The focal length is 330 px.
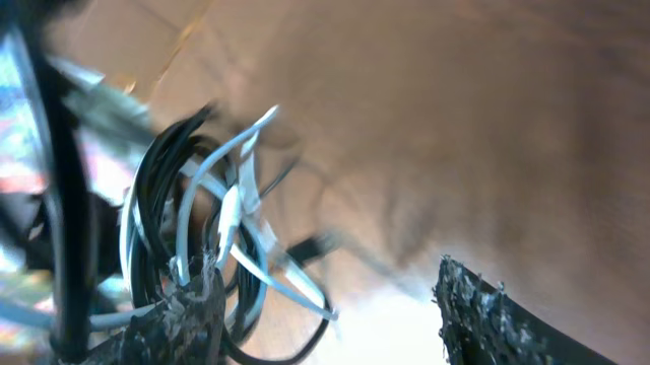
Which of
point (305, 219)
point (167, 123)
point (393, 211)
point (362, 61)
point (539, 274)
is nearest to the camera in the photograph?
point (539, 274)

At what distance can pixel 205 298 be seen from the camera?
0.254ft

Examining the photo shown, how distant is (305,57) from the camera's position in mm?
408

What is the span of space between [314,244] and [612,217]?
20.6 centimetres

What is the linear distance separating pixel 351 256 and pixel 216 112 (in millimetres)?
364

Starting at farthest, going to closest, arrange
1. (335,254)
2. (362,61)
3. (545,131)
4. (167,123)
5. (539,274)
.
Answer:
(167,123) → (362,61) → (335,254) → (545,131) → (539,274)

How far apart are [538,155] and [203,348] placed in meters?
0.209

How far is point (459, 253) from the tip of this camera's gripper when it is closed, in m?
0.147

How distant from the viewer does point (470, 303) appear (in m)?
0.072

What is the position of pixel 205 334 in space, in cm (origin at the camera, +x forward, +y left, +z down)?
(7.8, 2.8, 3.7)

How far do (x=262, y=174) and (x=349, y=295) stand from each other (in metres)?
0.185

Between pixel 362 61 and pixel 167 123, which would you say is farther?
pixel 167 123

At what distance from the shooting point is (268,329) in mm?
298

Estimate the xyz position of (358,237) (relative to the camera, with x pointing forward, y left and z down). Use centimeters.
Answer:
(26.8, -2.9, 4.6)

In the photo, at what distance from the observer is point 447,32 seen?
277mm

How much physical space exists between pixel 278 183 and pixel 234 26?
0.383 metres

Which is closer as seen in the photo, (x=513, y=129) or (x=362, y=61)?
(x=513, y=129)

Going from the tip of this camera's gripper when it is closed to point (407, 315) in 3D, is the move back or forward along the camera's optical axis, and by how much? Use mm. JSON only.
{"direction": "forward", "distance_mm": 126}

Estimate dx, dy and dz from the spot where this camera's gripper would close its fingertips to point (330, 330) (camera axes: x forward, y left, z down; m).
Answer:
(0.161, -0.007, 0.081)

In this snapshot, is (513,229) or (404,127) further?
(404,127)

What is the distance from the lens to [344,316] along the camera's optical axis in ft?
0.825

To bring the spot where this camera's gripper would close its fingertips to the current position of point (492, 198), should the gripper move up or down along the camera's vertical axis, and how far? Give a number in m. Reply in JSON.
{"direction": "up", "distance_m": 0.024}

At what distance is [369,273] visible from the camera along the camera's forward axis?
0.822 feet

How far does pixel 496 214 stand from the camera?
20.5cm

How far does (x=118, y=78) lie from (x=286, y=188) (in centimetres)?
65.9

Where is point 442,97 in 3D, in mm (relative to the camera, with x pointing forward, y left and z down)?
(259, -95, -66)

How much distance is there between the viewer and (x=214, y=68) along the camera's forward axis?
59.1 centimetres
